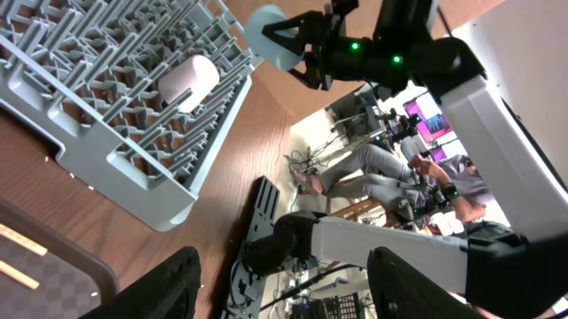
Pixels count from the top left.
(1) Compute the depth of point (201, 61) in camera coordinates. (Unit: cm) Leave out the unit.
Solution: 47.2
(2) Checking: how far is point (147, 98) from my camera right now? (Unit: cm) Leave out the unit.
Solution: 48.0
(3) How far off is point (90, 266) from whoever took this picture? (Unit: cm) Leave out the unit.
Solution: 31.8
